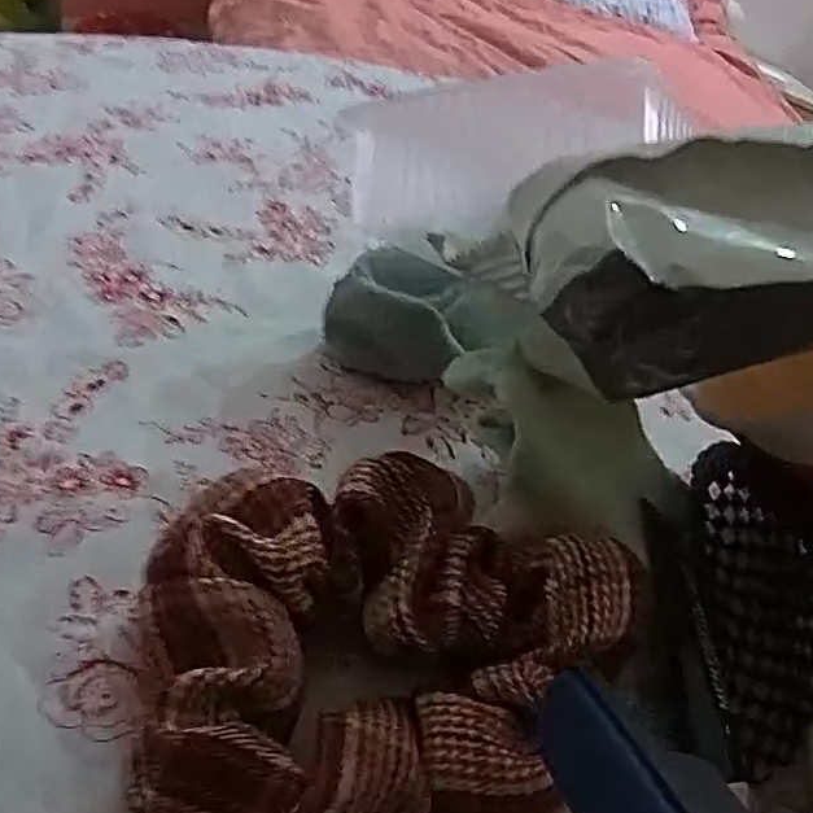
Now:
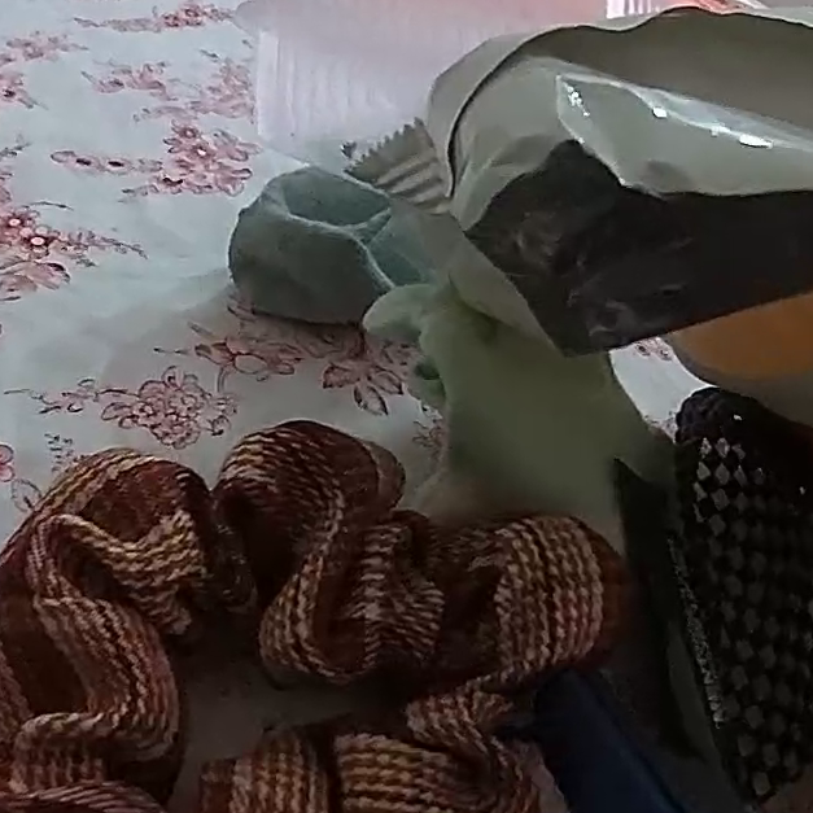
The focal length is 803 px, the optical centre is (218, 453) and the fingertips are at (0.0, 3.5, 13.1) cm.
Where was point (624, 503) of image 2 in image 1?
[648, 533]
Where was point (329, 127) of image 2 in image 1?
[415, 217]
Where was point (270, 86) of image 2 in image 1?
[367, 183]
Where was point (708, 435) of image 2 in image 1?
[717, 480]
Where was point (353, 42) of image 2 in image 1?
[434, 147]
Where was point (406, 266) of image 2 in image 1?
[472, 334]
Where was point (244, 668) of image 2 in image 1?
[343, 649]
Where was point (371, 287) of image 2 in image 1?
[444, 350]
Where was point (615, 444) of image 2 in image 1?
[642, 485]
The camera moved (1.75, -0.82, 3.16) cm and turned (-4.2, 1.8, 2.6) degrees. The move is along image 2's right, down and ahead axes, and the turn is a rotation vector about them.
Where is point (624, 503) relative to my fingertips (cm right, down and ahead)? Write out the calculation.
Match in image 1: (648, 533)
Lens distortion: significant, but it mostly cancels in the depth
Corrected for the turn = (648, 533) rotated by (4.2, -1.8, -2.6) degrees = (616, 454)
Shift in y = 454 − 503 = -49 px
Pixels from centre = 454 − 453 = 1 px
Depth = (focal length × move down − pixels from centre × move ahead) ÷ shift = (803 × (-0.82) − 1 × 3.16) ÷ (-49) = (-658.46 − 3.16) ÷ (-49) = -661.62 ÷ (-49) = 13.5 cm
Right of the camera ≈ 7.5 cm
Down from the camera ≈ 0.9 cm
Offset = (right, down, depth) − fingertips = (7.5, 0.9, 13.5) − (0.0, 3.5, 13.1) = (7.5, -2.6, 0.4) cm
Would closing now pinch that exact spot? no
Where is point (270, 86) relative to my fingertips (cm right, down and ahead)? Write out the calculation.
Match in image 1: (367, 183)
Lens distortion: too large to triangulate
Estimated depth ≈ 15.9 cm
Right of the camera ≈ 1.1 cm
Down from the camera ≈ -7.9 cm
Offset = (right, down, depth) − fingertips = (1.1, -7.9, 15.9) − (0.0, 3.5, 13.1) = (1.1, -11.4, 2.8) cm
Would closing now pinch that exact spot? no
